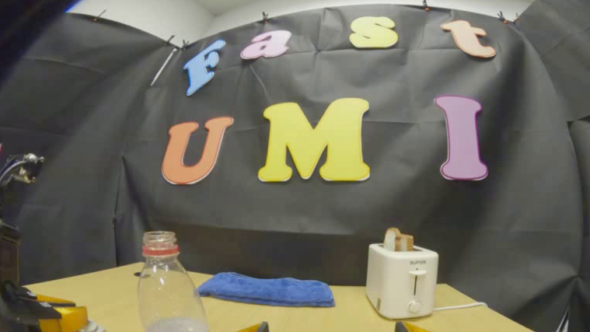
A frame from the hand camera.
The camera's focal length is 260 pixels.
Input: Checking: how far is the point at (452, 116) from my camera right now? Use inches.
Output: 27.3in
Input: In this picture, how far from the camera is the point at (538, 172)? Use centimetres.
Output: 54.2cm
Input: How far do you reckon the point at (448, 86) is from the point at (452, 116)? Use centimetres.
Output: 14.0cm
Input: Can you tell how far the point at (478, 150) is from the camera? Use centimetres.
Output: 63.7cm
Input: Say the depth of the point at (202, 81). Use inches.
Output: 43.7in
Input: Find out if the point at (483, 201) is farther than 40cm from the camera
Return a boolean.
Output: true
